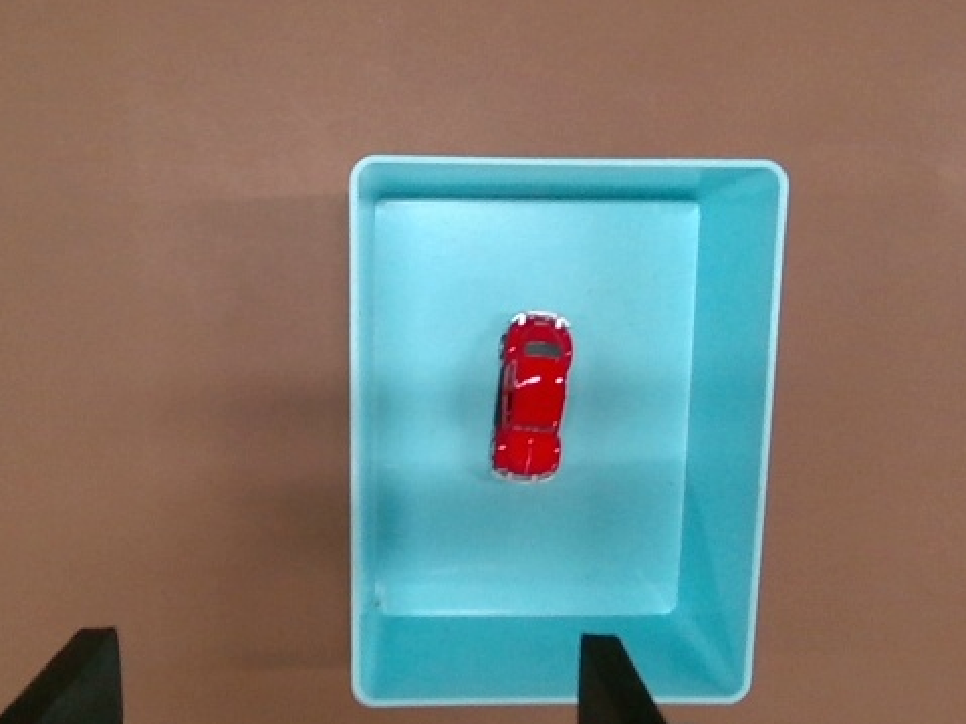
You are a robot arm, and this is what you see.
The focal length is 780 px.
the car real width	44 mm
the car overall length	113 mm
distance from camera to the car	521 mm
